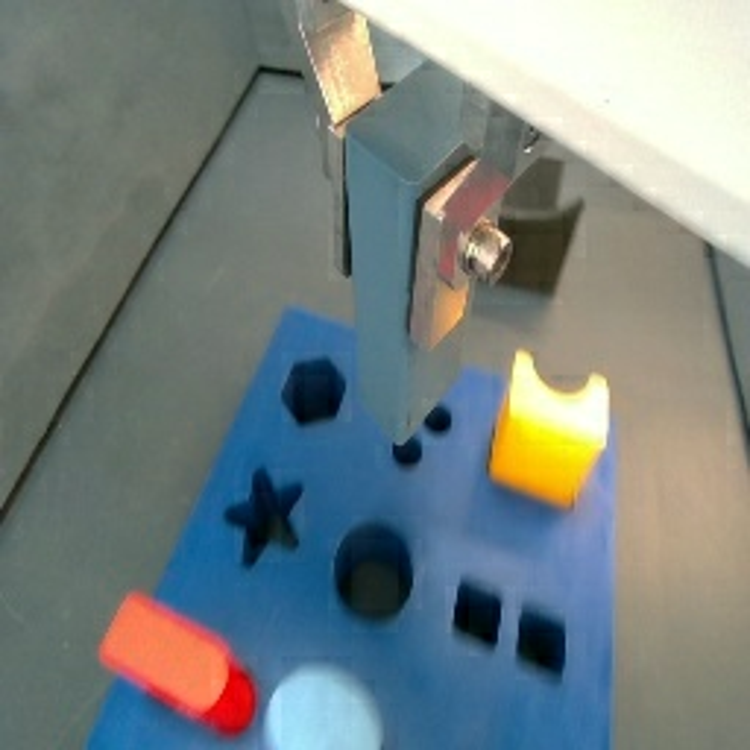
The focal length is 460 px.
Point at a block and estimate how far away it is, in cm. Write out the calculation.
Position in the image: (171, 657)
Opposite edges: (113, 626), (253, 705)
Apparent size = √((253 − 113)² + (705 − 626)²) = 161 px
Actual size ≈ 6.6 cm
Distance from the camera = focal length × actual size ÷ apparent size = 460 × 6.6 ÷ 161 = 18.9 cm
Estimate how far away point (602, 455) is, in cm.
27.6
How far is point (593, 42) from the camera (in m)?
0.07
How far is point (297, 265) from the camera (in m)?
0.43
